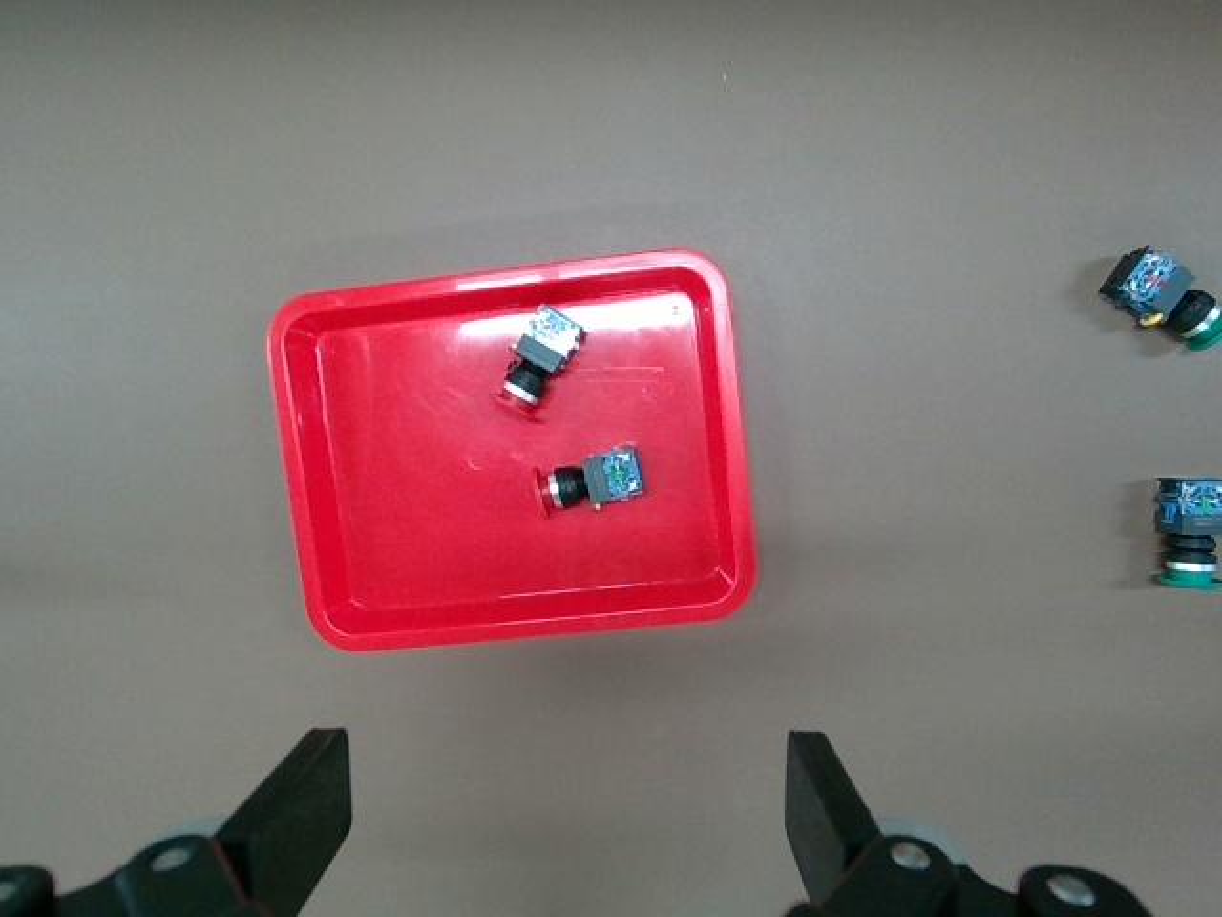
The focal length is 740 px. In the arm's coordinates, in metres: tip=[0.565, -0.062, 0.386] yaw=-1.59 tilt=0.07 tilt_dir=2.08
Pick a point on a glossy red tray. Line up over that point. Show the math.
Glossy red tray: pixel (337, 574)
Spot straight below the gripper: (633, 492)
Gap right in the picture ≈ -0.225 m
Gap up in the picture ≈ -0.062 m
Picture right, in the arm's axes = (cos(yaw), sin(yaw)) = (cos(-1.59), sin(-1.59)) = (-0.019, -1.000)
Picture up, in the arm's axes = (-sin(yaw), cos(yaw)) = (1.000, -0.019)
Move = gap right * picture right + gap up * picture up = -0.225 * (-0.019, -1.000) + (-0.062) * (1.000, -0.019) = (-0.058, 0.226) m
Goal = tip + move = (0.565, -0.062) + (-0.058, 0.226) = (0.507, 0.164) m
Length of the move = sqrt((-0.058)^2 + 0.226^2) = 0.233 m
Already lined up (within 0.02 m)? 0.233 >= 0.02, so no
